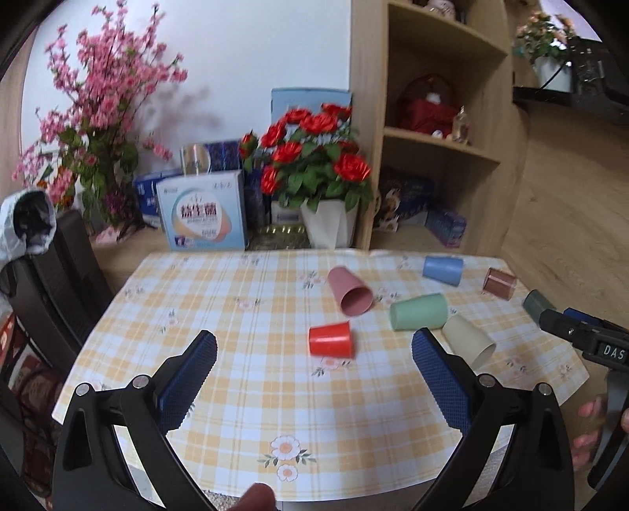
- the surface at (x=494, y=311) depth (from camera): 482 mm
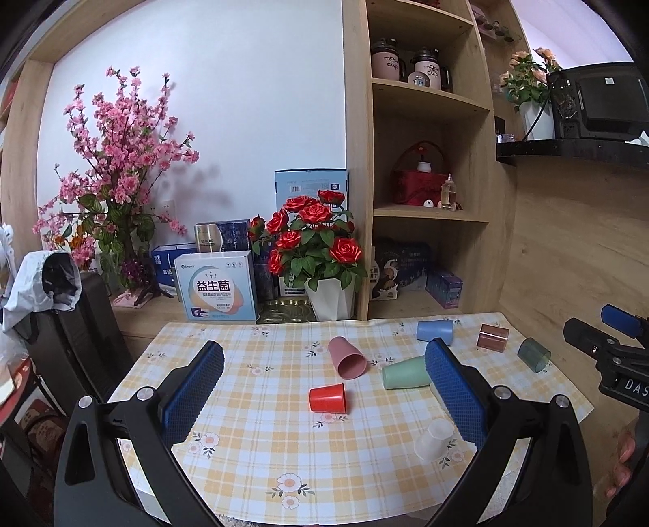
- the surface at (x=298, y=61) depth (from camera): 783 mm
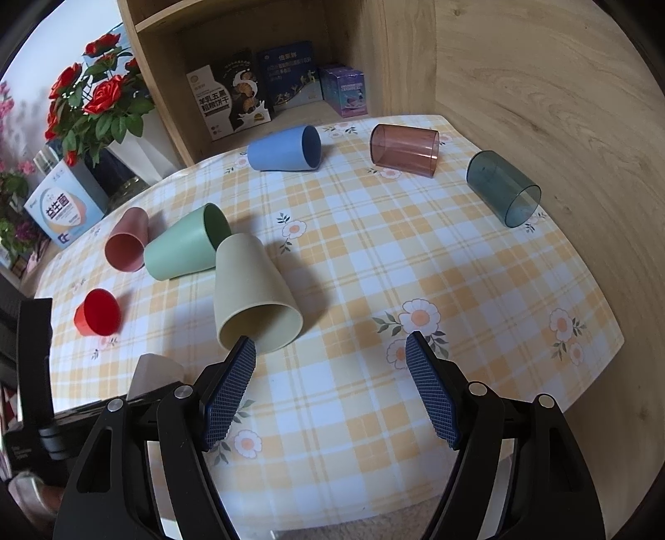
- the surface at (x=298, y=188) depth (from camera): 356 mm
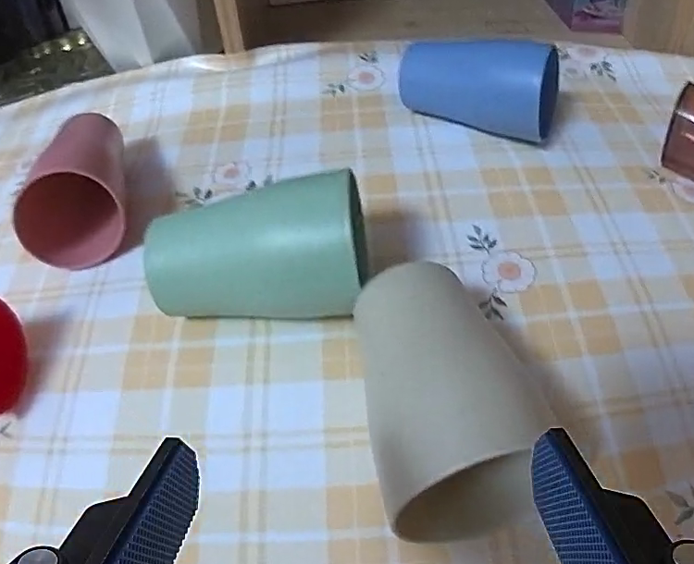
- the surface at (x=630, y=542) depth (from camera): 75 mm
